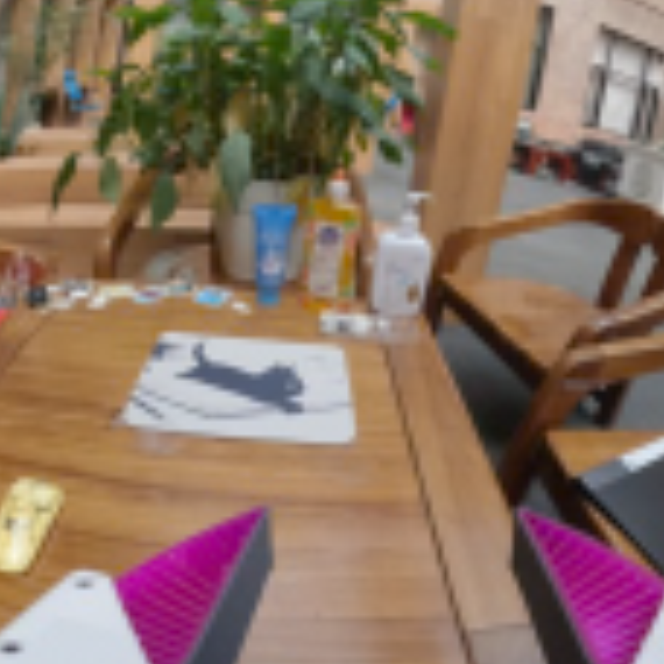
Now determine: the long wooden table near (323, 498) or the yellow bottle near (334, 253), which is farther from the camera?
the yellow bottle

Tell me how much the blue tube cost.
The photo can't show what the blue tube cost, so I can't tell.

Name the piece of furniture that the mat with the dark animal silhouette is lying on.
The wooden table

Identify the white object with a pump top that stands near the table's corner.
It is a pump dispenser bottle.

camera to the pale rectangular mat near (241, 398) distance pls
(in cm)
58.3 cm

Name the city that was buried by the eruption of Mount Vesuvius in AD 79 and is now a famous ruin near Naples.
Pompeii

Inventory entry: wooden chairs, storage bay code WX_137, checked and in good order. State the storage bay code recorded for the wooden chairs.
The storage bay code for the wooden chairs is WX_137.

